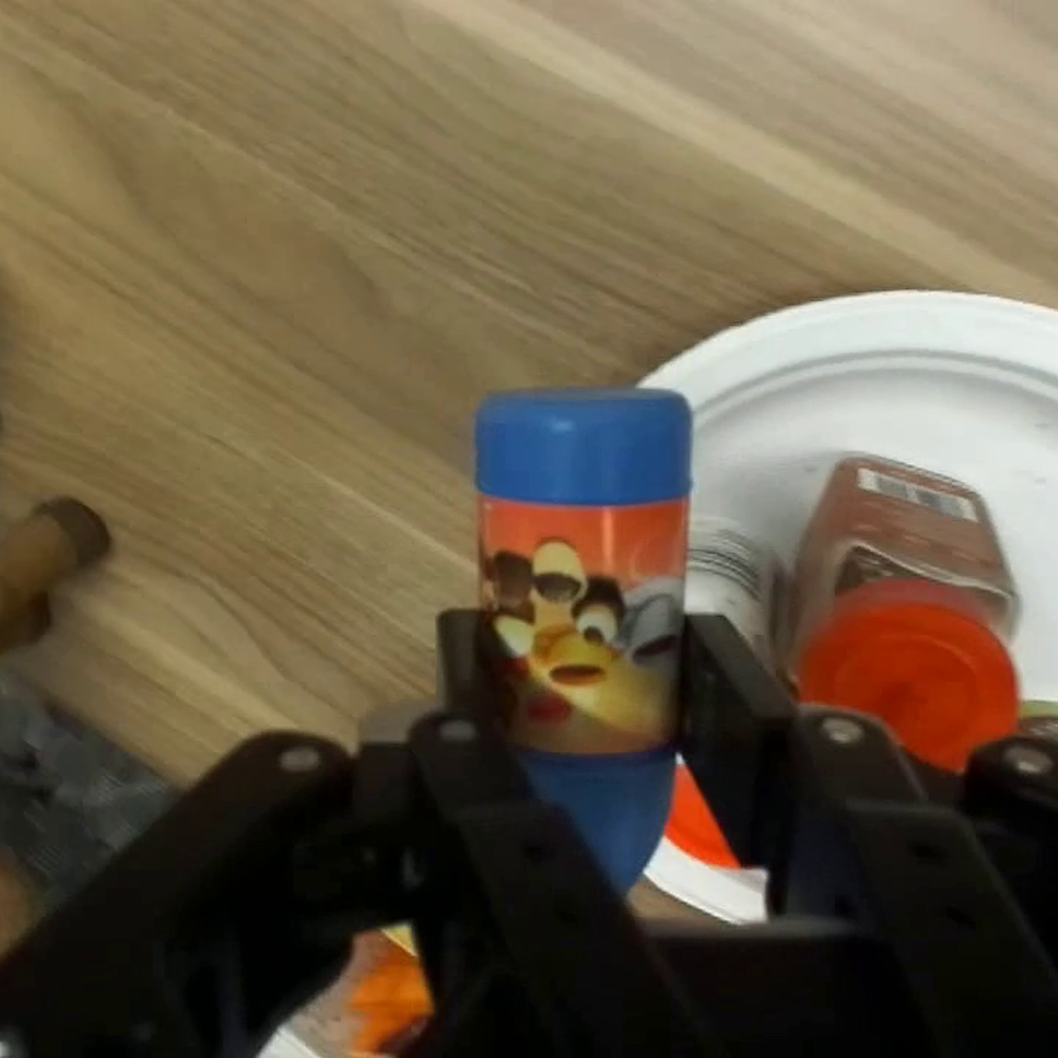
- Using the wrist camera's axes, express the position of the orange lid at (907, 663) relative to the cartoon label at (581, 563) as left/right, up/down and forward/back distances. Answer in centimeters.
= right 8.2, then down 2.3, then forward 7.1
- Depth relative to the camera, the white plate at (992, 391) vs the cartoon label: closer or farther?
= farther
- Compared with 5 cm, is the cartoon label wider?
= no
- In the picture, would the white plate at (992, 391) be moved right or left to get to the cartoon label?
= left
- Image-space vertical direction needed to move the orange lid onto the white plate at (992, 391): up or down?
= up
